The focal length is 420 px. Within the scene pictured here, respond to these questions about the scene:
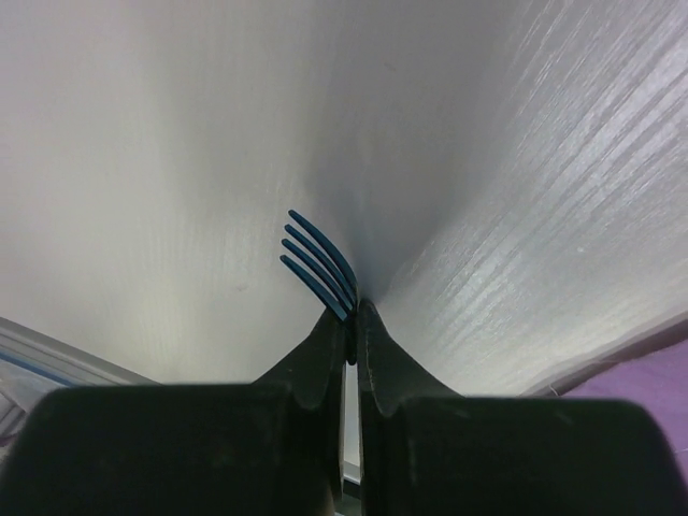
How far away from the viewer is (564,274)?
0.357 ft

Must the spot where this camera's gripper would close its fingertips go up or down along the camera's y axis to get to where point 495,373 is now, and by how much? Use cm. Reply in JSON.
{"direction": "down", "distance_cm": 2.3}

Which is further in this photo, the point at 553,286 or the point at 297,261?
the point at 297,261

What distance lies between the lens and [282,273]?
0.479ft

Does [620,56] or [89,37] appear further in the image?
[89,37]

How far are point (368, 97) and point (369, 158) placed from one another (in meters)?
0.01

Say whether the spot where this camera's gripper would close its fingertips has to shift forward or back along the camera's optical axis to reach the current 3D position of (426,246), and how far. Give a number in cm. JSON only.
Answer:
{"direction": "back", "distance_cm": 3.3}

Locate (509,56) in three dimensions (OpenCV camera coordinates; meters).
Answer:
(0.029, -0.037, 0.076)

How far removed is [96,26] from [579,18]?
0.10 m

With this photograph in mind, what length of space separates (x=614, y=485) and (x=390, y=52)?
0.08 m

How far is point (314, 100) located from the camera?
3.71 inches

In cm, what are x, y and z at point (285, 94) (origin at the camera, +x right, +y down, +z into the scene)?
(-1.5, -3.8, 9.5)

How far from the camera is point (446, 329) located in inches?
5.57

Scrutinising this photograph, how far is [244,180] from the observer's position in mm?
119

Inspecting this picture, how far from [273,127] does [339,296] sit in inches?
2.18

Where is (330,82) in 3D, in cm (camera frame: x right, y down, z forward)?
(-0.4, -3.8, 9.0)

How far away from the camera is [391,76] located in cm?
8.5

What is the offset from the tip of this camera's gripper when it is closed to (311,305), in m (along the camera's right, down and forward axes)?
(-0.015, -0.002, 0.006)

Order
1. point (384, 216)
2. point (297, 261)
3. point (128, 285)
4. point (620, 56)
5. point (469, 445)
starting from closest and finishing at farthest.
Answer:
point (469, 445) < point (620, 56) < point (384, 216) < point (297, 261) < point (128, 285)

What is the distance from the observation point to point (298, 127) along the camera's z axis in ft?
0.33

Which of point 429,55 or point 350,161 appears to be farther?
point 350,161

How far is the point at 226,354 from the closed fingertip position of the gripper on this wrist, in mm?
91

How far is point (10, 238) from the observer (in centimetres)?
18.9

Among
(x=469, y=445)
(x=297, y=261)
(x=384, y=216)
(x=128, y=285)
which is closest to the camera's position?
(x=469, y=445)

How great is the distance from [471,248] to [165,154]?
0.09 meters

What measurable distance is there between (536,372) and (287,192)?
10.3 cm

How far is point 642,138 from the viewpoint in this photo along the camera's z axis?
0.260 ft
